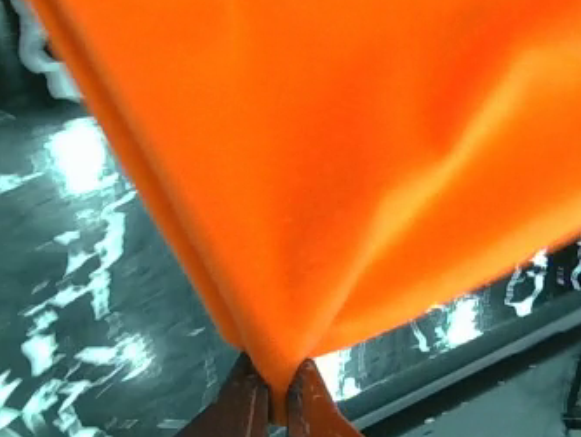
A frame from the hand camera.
From the camera, how far is the surface at (56, 223)? (in cm)
Answer: About 20.0 cm
Is it the case that the orange fabric near (428, 84) lies farther from the camera than the surface at (134, 296)?
Answer: Nope
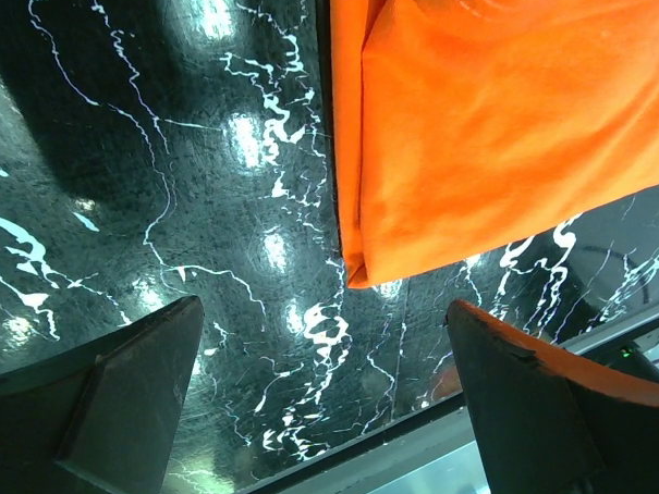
From the camera, how far is the metal rail near (461, 462)? (in cm)
Answer: About 56.5 cm
Is it the case that the surface at (117, 304) lies farther from the camera than the surface at (132, 357)?
Answer: Yep
